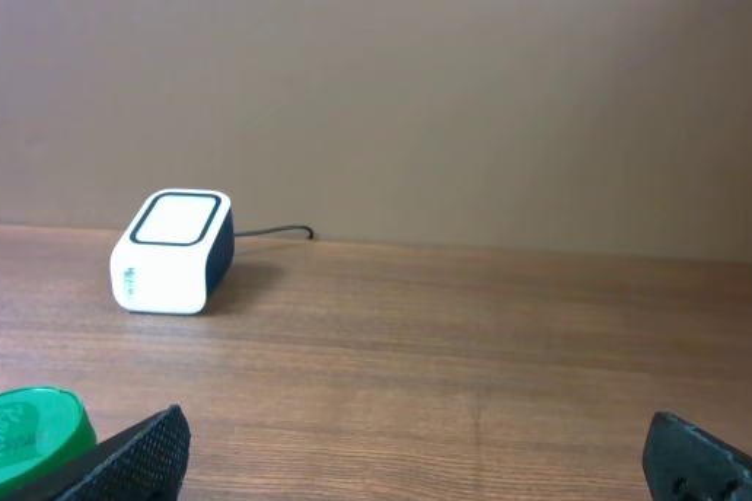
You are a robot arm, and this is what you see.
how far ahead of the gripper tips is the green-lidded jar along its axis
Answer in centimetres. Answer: 9.1 centimetres.
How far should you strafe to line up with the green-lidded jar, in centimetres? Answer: Left 18.2 centimetres.
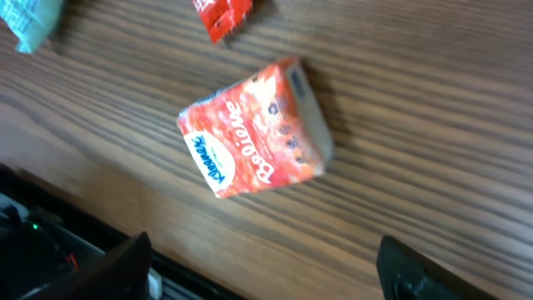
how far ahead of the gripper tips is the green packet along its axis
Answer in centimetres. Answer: 10.9 centimetres.
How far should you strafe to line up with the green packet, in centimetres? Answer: Left 14.3 centimetres.
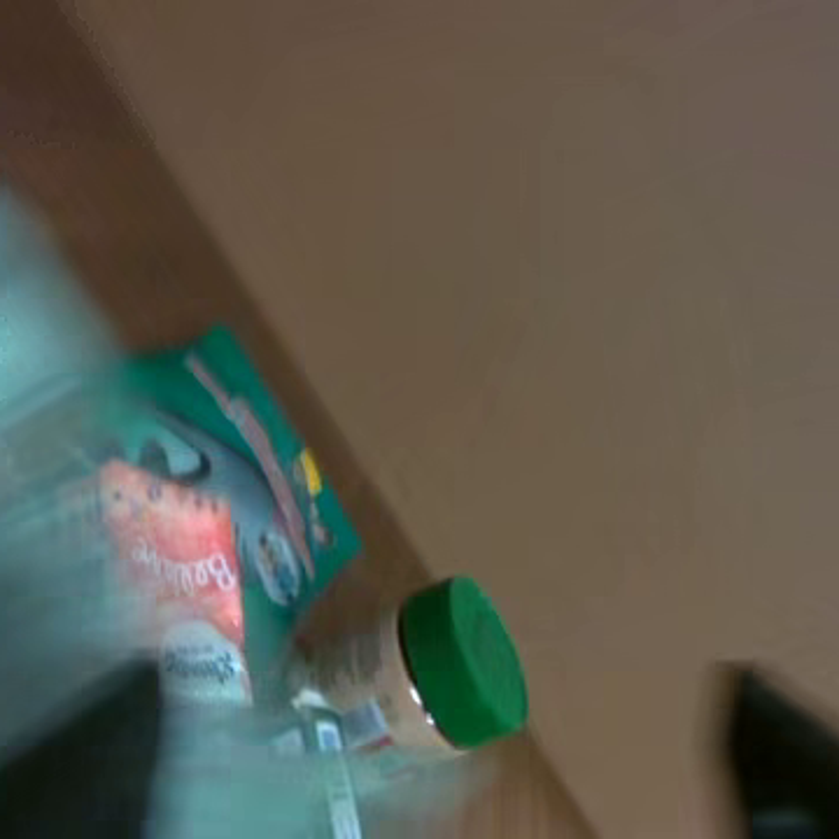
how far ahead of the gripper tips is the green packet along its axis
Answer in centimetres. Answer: 21.4 centimetres.
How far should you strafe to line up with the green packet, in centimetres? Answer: Left 10.6 centimetres.
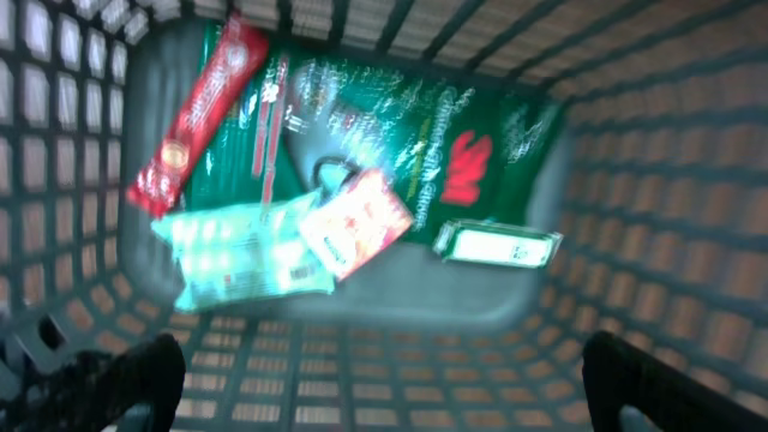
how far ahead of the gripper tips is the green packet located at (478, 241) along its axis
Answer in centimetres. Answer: 20.7 centimetres.
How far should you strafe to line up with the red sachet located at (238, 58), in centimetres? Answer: Left 10.5 centimetres.
